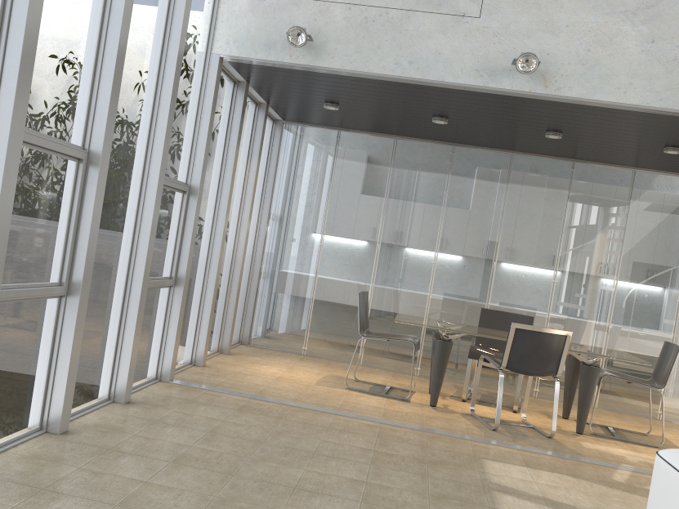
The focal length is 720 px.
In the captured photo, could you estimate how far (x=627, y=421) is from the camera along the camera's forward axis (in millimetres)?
7601

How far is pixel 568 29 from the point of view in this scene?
5553mm

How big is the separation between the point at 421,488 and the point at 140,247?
2.43 m

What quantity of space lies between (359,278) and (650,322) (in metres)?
3.25

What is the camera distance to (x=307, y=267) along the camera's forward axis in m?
8.51

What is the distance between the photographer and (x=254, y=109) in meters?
7.64

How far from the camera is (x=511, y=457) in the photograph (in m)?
5.29

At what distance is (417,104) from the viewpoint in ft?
21.6

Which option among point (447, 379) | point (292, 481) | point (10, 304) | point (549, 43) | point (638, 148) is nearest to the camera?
point (10, 304)

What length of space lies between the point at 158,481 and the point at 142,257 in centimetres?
182

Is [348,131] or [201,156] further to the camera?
[348,131]

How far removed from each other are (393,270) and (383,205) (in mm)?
761

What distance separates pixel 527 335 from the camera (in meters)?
6.06

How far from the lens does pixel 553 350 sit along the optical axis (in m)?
6.12

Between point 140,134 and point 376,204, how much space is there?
160 inches

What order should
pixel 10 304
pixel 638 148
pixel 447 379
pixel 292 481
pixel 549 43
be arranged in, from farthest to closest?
pixel 447 379 > pixel 638 148 > pixel 549 43 > pixel 292 481 > pixel 10 304

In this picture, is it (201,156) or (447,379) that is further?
(447,379)

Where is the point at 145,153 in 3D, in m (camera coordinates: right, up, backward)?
(-1.33, 0.69, -4.92)

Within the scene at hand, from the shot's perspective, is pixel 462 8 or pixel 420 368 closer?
pixel 462 8

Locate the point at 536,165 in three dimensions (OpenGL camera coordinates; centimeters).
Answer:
(221, 100, -827)

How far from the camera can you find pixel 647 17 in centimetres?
549

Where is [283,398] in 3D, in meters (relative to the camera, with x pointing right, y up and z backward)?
(-0.46, -1.19, -5.99)

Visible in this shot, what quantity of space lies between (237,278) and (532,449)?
11.6ft
